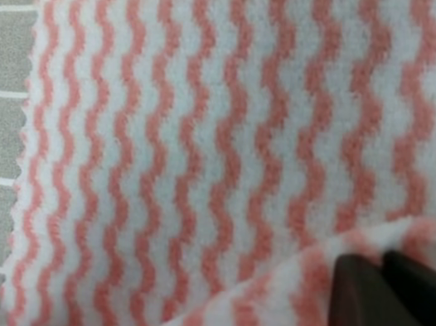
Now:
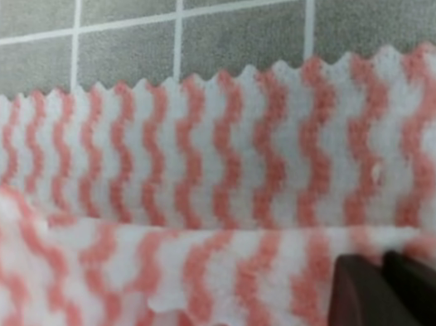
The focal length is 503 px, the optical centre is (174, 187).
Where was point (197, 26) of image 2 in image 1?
out of view
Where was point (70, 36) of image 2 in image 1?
out of view
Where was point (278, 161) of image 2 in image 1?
[383, 34]
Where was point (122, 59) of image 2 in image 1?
out of view
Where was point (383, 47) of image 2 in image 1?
out of view
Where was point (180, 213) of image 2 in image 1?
[265, 90]
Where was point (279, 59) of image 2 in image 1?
out of view
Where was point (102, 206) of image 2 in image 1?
[176, 84]
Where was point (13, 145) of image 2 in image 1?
[81, 22]
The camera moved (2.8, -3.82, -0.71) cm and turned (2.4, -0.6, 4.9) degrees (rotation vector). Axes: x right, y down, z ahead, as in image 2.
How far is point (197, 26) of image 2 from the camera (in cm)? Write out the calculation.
Same point in image 1: out of view, so can't triangulate
Estimated depth ~ 18.4 cm
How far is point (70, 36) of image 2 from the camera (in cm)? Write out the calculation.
Same point in image 1: out of view, so can't triangulate
Estimated depth ~ 21.2 cm
